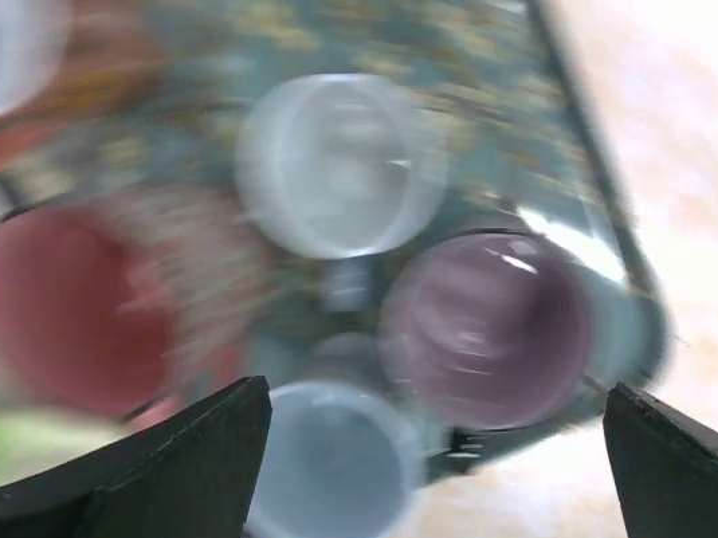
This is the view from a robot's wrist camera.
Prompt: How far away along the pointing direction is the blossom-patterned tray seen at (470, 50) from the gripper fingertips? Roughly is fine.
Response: 0.21 metres forward.

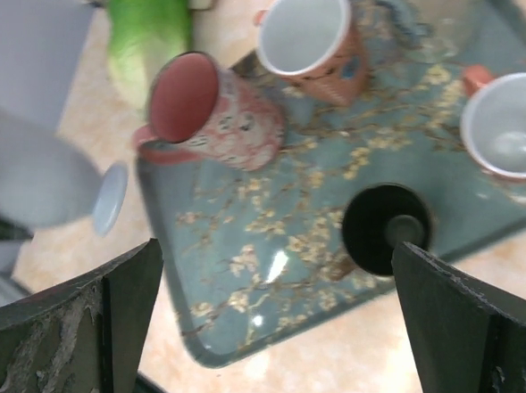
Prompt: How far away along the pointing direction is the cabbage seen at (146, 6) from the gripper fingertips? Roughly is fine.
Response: 0.38 metres forward.

